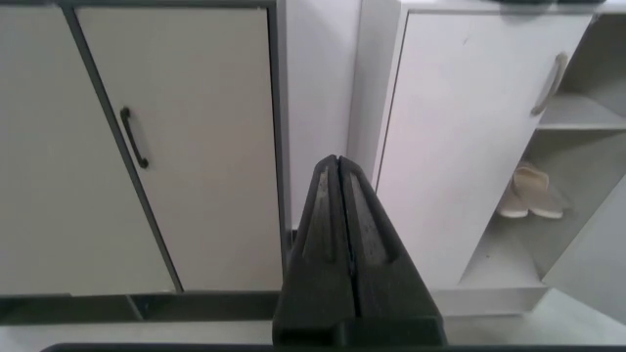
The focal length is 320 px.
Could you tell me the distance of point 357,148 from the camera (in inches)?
25.90

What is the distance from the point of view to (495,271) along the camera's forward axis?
0.782m

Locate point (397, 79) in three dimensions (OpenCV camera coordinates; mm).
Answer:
(116, -136, 433)

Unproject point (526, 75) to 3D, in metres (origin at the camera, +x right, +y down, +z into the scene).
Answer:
(0.297, -0.144, 0.442)

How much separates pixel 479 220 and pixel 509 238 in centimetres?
31.6

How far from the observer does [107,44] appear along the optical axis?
393mm

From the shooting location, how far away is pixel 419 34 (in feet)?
1.307

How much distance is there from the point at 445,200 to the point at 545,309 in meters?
0.573

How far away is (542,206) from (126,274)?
864mm

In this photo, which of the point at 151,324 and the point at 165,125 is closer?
the point at 165,125

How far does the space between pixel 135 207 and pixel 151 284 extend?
0.738 feet

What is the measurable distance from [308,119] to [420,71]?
358 millimetres

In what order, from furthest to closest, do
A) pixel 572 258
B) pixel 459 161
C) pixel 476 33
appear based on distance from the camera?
pixel 572 258
pixel 459 161
pixel 476 33

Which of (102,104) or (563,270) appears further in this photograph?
(563,270)

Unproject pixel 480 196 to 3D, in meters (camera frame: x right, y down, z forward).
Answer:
(0.305, 0.028, 0.577)

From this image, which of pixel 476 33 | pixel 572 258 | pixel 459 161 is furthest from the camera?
pixel 572 258

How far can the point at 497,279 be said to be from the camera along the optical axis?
0.769m

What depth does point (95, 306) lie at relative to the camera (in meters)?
0.772

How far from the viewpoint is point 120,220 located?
571 mm

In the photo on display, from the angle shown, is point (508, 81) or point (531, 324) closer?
point (508, 81)

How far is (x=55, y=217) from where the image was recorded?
22.15 inches

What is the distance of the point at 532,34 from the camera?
0.408 m
